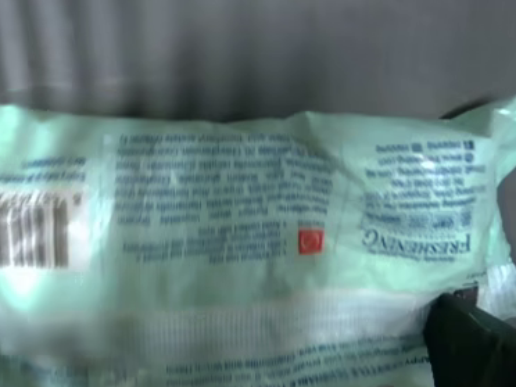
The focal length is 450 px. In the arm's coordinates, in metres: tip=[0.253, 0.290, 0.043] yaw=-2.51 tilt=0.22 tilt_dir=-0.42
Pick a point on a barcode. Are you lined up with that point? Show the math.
Barcode: pixel (18, 229)
Where the gripper would land: (201, 321)
Gap right in the picture ≈ -0.035 m
Gap up in the picture ≈ 0.021 m
Picture right, in the arm's axes = (cos(yaw), sin(yaw)) = (cos(-2.51), sin(-2.51)) = (-0.807, -0.590)
Picture up, in the arm's axes = (-sin(yaw), cos(yaw)) = (0.590, -0.807)
Move = gap right * picture right + gap up * picture up = -0.035 * (-0.807, -0.590) + 0.021 * (0.590, -0.807) = (0.041, 0.004) m
Target = tip + move = (0.253, 0.290) + (0.041, 0.004) = (0.294, 0.294) m
Length of the move = sqrt(0.041^2 + 0.004^2) = 0.041 m
Lined up (within 0.02 m)? 0.041 >= 0.02, so no
